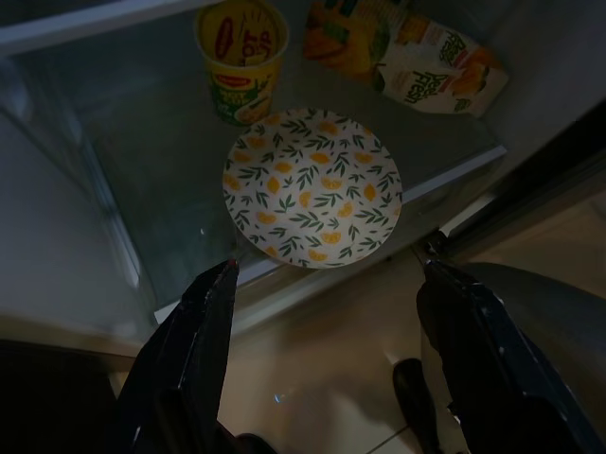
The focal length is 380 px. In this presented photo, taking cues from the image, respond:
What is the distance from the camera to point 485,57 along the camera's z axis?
1.020 feet

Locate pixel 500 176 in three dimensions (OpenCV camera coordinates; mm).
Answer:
(187, -51, 366)

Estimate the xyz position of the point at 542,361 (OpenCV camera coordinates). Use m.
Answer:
(0.043, 0.024, 0.068)

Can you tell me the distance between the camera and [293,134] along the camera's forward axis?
1.040ft

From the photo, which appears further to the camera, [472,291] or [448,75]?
[448,75]

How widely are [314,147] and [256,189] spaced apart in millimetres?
63

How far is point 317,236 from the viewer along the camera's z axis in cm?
29.4

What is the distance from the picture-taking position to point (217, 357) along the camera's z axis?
0.281ft

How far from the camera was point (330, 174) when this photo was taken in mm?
312

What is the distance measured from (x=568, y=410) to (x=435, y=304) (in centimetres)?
3.8

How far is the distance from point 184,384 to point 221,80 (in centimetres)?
23.6

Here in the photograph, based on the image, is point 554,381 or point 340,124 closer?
point 554,381

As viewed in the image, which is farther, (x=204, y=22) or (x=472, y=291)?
(x=204, y=22)

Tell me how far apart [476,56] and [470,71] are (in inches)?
0.52

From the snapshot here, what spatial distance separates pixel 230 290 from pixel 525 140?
0.319 m

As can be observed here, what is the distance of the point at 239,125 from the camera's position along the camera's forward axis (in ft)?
1.023

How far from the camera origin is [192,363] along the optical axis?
2.72 inches

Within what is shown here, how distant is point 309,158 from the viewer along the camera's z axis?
1.028 feet

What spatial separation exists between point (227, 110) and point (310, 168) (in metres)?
0.079

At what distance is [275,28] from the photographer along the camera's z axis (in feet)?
0.871

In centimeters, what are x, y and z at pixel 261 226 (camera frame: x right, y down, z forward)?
(-3.4, -0.2, 28.9)
